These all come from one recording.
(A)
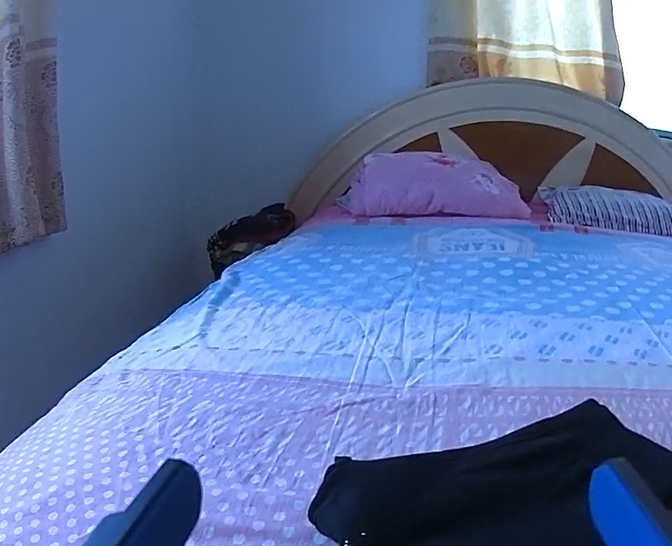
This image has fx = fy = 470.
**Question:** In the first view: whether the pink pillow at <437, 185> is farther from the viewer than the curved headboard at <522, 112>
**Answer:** no

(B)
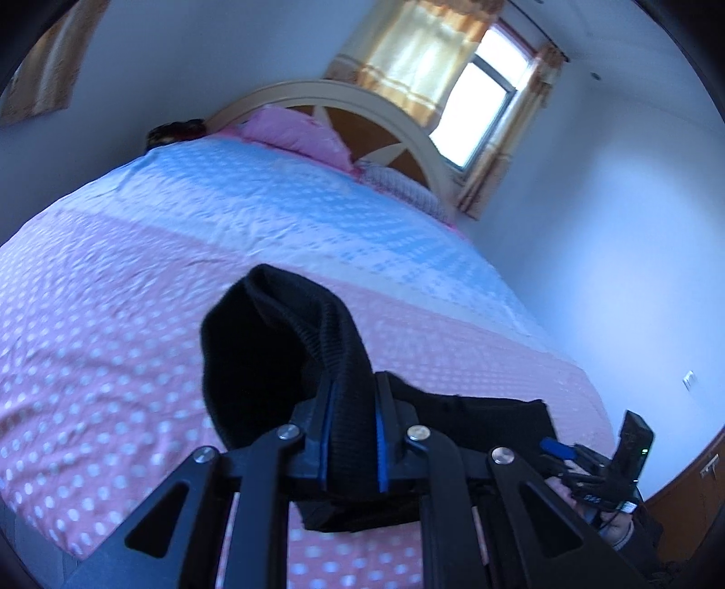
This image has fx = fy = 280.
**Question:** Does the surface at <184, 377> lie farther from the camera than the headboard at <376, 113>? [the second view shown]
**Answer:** no

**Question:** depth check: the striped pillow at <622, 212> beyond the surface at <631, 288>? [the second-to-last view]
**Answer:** yes

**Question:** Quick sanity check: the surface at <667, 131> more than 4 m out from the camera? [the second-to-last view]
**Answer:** no

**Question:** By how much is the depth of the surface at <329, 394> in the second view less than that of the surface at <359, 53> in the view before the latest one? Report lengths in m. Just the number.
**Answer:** 1.86

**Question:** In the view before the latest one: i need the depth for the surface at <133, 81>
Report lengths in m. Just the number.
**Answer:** 1.65

